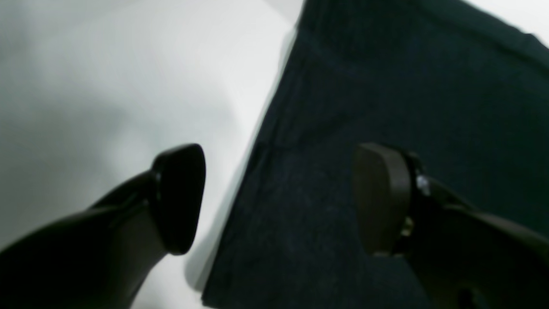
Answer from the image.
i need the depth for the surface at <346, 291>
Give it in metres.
0.175 m
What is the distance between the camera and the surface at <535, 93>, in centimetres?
23.2 cm
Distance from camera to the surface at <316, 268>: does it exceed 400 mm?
no
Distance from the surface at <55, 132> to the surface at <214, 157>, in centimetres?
11.1 cm
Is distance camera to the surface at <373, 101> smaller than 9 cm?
no
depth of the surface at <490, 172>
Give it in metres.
0.210 m
